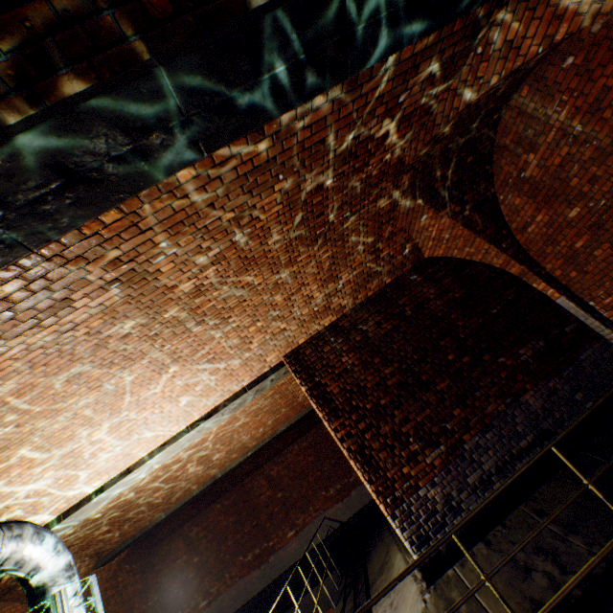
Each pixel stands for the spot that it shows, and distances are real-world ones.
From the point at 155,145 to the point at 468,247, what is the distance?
5915 millimetres

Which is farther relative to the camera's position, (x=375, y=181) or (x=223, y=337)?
(x=223, y=337)

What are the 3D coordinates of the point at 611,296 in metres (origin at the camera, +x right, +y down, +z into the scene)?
(5.00, -0.16, 5.02)

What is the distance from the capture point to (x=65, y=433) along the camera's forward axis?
432 cm

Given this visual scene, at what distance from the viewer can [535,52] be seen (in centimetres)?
326

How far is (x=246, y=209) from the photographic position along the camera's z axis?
313 cm

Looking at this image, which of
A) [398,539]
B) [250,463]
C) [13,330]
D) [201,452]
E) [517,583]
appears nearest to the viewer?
[13,330]

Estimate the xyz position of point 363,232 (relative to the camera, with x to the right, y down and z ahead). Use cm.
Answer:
(93, -121, 499)

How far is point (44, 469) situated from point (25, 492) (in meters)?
0.54

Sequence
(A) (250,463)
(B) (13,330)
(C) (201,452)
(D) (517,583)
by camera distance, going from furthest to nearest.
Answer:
(A) (250,463) > (C) (201,452) > (D) (517,583) > (B) (13,330)

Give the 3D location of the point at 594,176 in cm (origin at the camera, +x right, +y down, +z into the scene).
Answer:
(402, -181, 429)

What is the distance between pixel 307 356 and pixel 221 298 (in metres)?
2.39

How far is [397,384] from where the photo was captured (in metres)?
5.47

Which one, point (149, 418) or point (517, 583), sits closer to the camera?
point (517, 583)

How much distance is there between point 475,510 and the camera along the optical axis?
2752 mm

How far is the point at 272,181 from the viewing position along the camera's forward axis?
9.91 feet

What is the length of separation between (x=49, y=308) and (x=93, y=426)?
109 inches

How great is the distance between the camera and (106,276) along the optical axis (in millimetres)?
2732

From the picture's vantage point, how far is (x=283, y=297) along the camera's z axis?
16.4ft

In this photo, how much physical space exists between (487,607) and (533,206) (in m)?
5.76

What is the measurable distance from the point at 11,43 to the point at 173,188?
1.05 m

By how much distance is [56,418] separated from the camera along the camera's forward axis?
400cm

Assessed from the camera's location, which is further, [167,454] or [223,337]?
[167,454]
